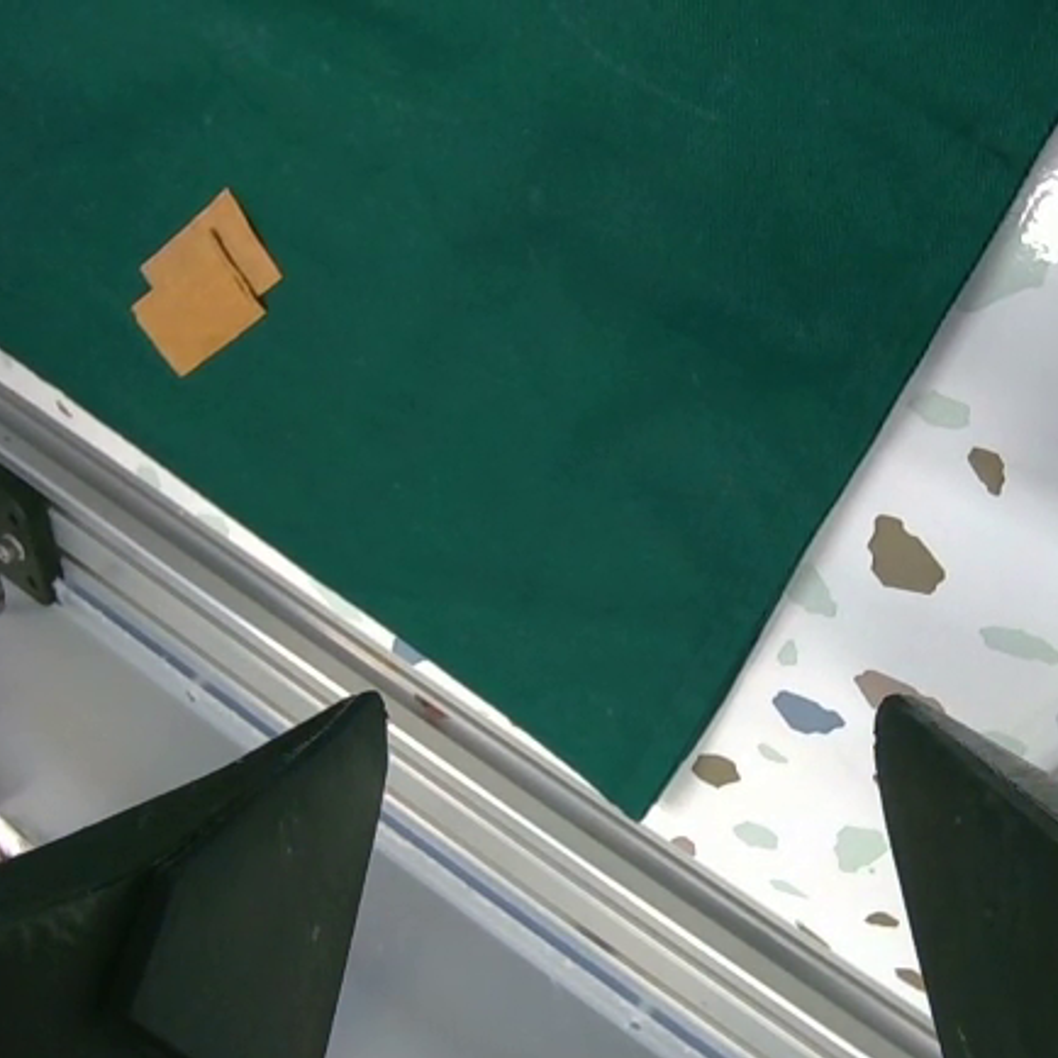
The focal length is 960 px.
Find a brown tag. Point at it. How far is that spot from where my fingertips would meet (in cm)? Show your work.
Where the fingertips would meet: at (629, 716), depth ≈ 14.9 cm
Brown tag: at (205, 305), depth ≈ 27.4 cm
Ahead = object depth - fingertip depth = 27.4 - 14.9 = 12.5 cm
Right of the fingertips ≈ -12.3 cm
Down from the fingertips ≈ -10.3 cm
Straight-line distance = √(ahead² + right² + down²) = √(12.5² + (-12.3)² + (-10.3)²) = 20.3 cm
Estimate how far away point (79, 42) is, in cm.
24.2
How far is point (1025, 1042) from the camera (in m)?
0.092
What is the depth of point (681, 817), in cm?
29.7
